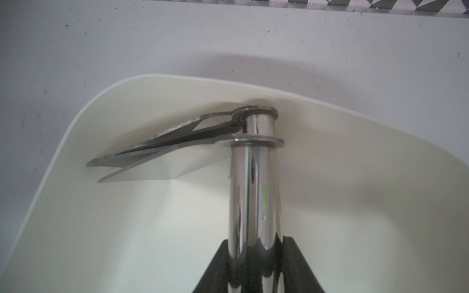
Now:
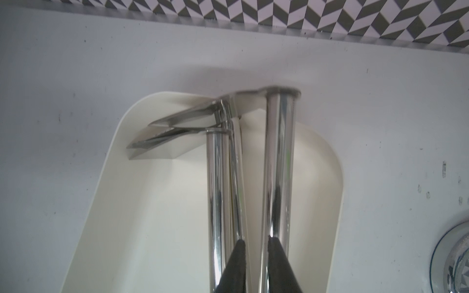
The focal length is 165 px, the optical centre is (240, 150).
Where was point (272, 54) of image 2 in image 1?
[311, 35]
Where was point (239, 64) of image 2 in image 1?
[264, 50]
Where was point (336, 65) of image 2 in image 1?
[408, 49]
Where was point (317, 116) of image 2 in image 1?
[386, 121]
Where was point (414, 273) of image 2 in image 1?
out of view
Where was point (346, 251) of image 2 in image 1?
out of view
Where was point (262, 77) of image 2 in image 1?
[298, 67]
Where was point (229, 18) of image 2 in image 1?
out of view
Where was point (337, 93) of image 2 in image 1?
[413, 88]
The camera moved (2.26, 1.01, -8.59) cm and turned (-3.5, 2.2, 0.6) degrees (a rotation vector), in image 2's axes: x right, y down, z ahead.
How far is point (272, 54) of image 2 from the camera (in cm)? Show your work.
Match in image 1: (311, 35)
Lens distortion: small, but non-square pixels can throw off triangulation
Depth by eye ≈ 28.1 cm
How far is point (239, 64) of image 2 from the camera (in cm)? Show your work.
Match in image 1: (264, 50)
Lens distortion: small, but non-square pixels can throw off triangulation
Depth by eye ≈ 28.1 cm
